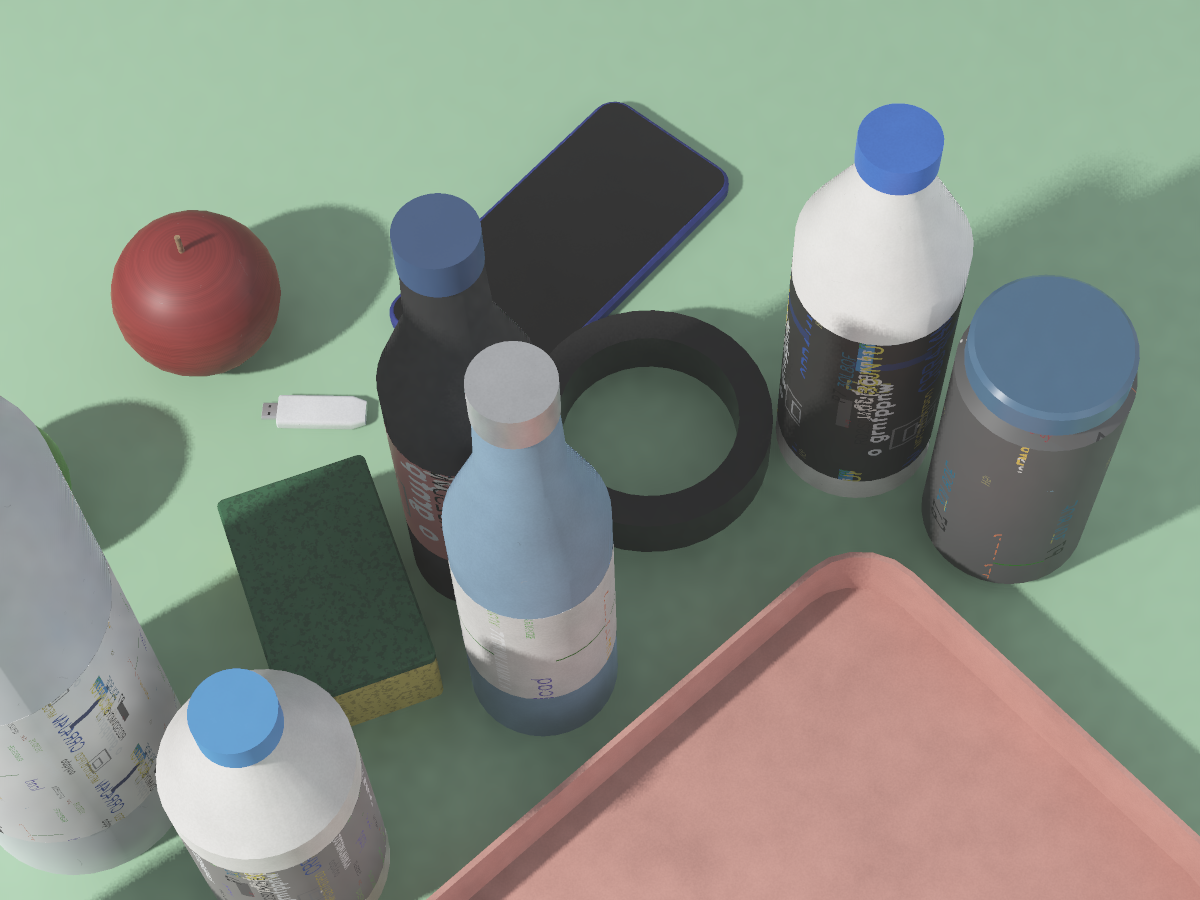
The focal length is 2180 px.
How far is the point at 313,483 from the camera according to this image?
88.6cm

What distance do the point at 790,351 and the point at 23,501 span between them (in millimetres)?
328

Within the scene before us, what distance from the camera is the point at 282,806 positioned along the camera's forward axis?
73.3 cm

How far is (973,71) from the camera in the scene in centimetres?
102.9

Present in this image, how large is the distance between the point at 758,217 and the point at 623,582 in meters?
0.192

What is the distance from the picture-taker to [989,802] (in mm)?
855

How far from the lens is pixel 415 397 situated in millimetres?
771

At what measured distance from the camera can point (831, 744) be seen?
867 millimetres

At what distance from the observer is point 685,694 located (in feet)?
2.819

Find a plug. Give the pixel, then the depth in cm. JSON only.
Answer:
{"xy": [316, 412], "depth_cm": 94.1}

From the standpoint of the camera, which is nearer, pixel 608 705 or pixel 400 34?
pixel 608 705

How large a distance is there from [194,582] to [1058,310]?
37.1 centimetres

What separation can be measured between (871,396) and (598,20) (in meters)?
0.293

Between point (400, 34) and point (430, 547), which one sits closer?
point (430, 547)

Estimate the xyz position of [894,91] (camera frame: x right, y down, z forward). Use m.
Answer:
(0.138, -0.168, 1.024)

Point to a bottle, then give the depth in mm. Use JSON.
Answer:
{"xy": [272, 791], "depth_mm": 730}

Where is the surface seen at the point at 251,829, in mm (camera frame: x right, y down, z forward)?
(-117, 128, 734)

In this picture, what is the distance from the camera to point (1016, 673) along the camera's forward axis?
0.849 metres

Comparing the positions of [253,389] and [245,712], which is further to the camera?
[253,389]
